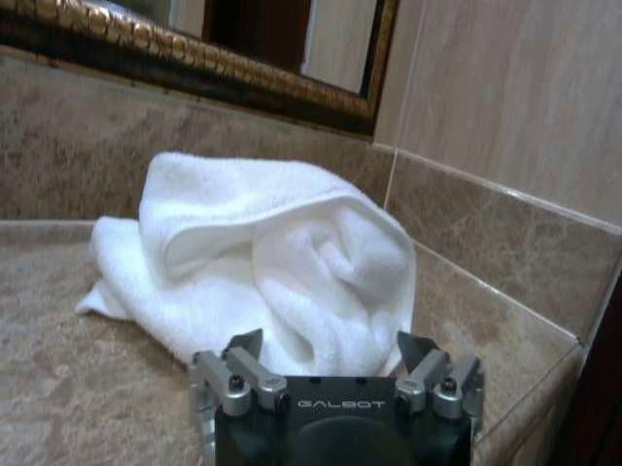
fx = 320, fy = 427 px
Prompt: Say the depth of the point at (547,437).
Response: About 40.2 cm.

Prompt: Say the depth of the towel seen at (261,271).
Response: About 23.7 cm.

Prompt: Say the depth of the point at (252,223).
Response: About 24.0 cm.

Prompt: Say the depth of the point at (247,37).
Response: About 118.2 cm.

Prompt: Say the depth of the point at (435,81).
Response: About 54.7 cm.

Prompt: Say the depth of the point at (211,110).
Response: About 39.1 cm.

